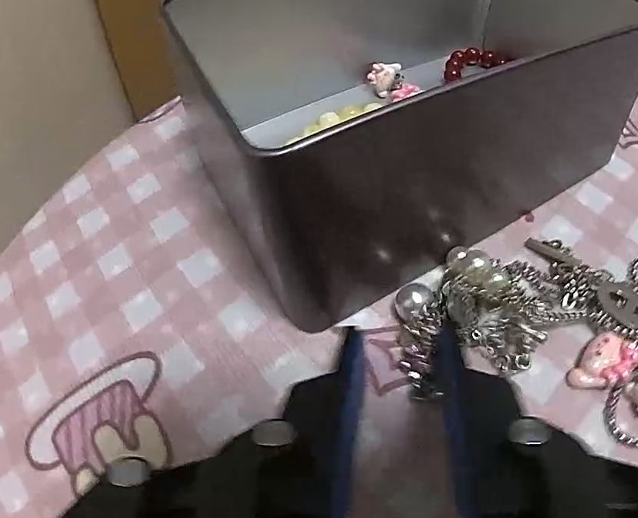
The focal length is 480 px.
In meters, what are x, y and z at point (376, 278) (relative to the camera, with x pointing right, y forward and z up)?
(0.016, 0.130, -0.005)

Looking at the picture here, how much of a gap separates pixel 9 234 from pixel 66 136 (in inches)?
8.52

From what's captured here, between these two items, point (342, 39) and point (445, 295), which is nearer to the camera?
point (445, 295)

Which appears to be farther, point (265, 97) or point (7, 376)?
point (265, 97)

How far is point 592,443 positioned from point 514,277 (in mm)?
57

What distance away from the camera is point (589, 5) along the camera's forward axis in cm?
13.7

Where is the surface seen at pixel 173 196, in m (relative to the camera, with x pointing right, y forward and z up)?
(-0.055, 0.173, 0.023)

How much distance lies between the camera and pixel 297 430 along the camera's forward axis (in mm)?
83

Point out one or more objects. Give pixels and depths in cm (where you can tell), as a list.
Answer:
- small pink-and-white charm (387, 79): 18.8 cm
- silver chain link (418, 366)
- grey metal tin (444, 186): 11.5 cm
- tin we see red beads (474, 58)
- pink checked tablecloth (113, 270): 15.6 cm
- pink charm (606, 358): 11.4 cm

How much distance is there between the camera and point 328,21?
0.166m

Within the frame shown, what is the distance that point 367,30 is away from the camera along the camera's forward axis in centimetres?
17.8

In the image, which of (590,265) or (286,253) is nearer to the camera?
(286,253)

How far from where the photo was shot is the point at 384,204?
0.107 metres

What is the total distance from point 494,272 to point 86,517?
126 millimetres

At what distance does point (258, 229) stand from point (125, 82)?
924mm

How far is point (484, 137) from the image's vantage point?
10.7 cm

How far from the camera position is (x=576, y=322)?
5.02 inches

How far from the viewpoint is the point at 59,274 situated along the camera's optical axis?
0.157m
